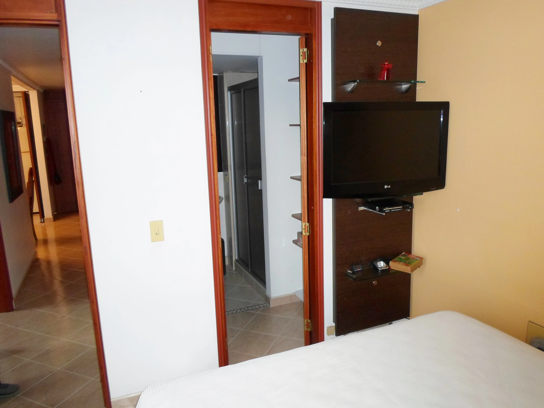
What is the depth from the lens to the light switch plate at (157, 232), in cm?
217.9
